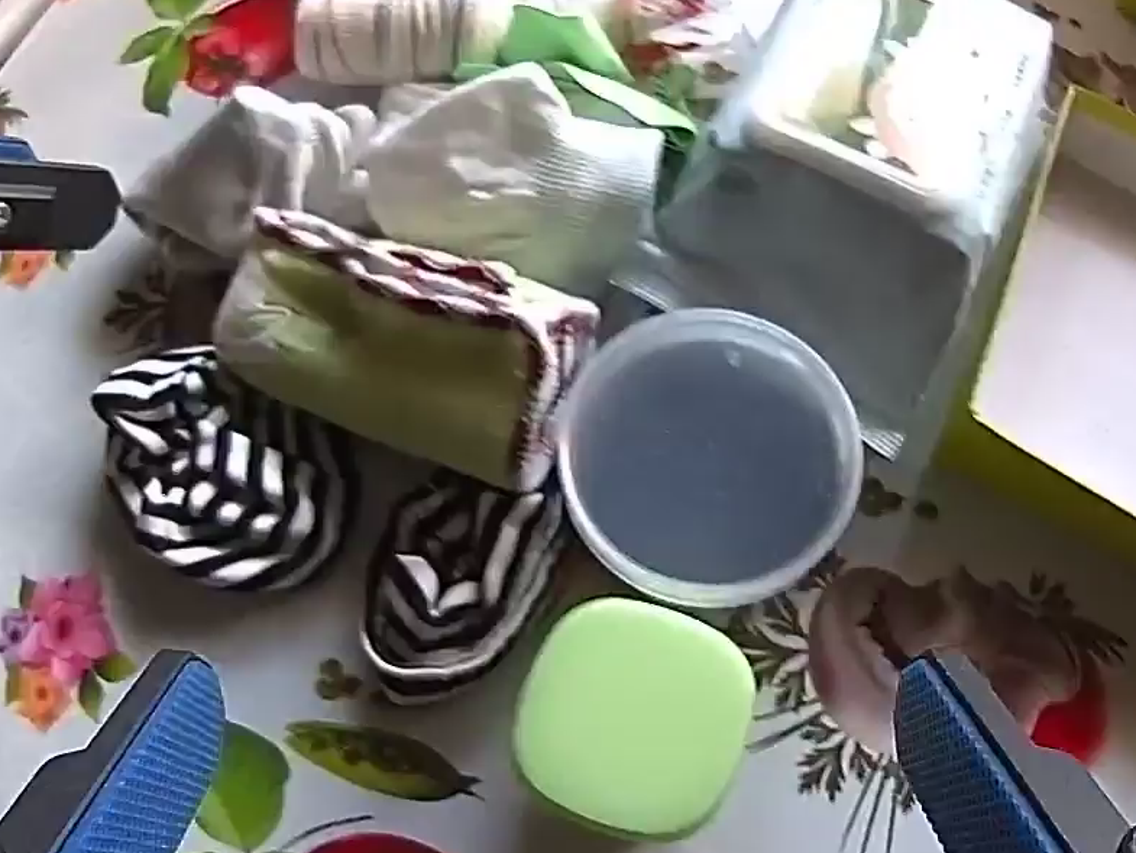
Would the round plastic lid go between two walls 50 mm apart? Nope.
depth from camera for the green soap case 179 mm.
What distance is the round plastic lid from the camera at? 205 mm.
